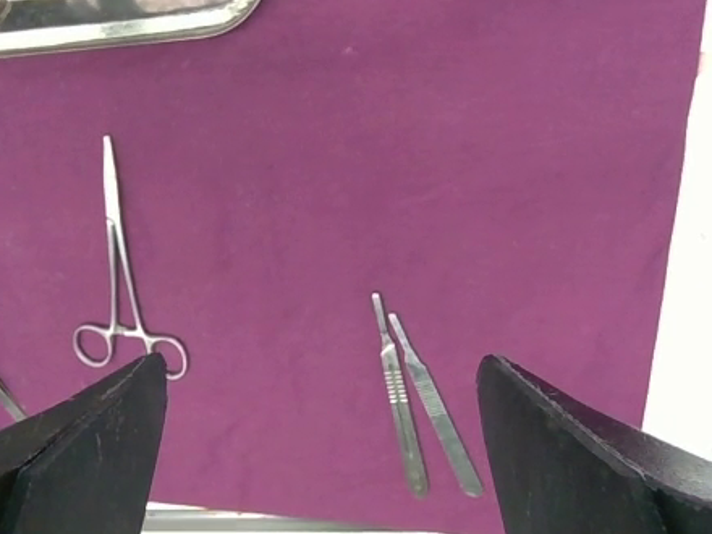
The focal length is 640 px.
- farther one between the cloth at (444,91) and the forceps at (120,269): forceps
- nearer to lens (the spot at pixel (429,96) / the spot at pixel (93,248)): spot at pixel (429,96)
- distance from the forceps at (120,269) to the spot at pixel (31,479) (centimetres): 28
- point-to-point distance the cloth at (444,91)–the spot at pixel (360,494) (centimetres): 24
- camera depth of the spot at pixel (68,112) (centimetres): 31
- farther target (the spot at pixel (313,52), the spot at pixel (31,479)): spot at pixel (313,52)
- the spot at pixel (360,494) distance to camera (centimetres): 38
